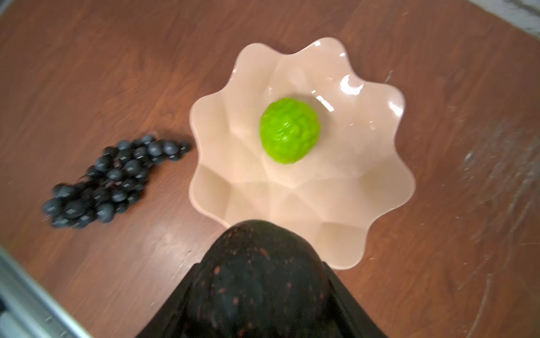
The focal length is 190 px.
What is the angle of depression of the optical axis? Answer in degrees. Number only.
85
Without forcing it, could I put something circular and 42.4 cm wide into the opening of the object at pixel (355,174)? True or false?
False.
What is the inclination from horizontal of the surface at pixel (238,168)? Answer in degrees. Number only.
29
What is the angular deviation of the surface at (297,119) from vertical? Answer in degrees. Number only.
81
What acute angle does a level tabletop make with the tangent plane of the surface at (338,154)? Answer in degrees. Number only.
23
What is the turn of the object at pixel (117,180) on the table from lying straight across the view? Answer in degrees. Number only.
44
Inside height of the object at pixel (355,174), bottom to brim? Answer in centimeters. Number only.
6.0
